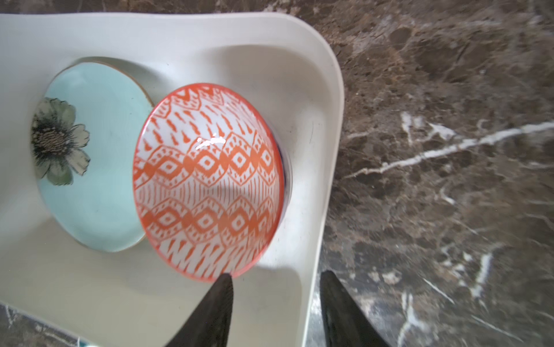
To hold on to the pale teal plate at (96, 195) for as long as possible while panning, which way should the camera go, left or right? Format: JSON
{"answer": "left"}
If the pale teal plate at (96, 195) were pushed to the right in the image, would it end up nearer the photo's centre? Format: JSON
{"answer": "yes"}
